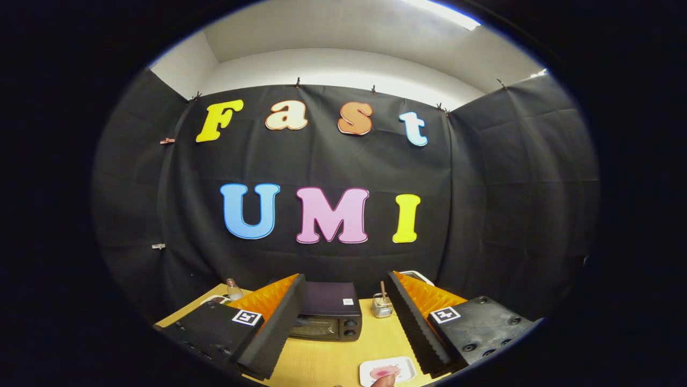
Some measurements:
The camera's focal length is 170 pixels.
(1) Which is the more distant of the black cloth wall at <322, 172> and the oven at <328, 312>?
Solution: That's the black cloth wall.
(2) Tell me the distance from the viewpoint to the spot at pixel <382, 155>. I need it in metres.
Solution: I'd estimate 0.906 m.
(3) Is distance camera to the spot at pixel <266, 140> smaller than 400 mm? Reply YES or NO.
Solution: NO
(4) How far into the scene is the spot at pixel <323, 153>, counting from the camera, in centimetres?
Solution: Estimated at 84.4 cm.
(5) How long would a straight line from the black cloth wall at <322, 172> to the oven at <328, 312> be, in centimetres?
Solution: Looks like 69.1 cm.
